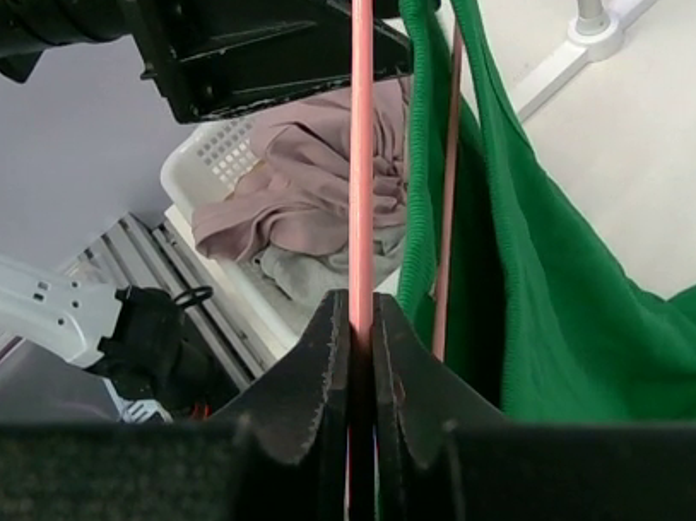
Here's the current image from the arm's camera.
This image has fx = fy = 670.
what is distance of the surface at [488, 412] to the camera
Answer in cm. about 8.1 centimetres
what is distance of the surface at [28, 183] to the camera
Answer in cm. about 81.2 centimetres
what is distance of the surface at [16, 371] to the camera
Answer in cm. about 84.0 centimetres
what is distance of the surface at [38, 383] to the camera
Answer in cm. about 81.3 centimetres
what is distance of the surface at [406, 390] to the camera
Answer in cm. about 9.0 centimetres
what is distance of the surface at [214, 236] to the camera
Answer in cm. about 61.4 centimetres
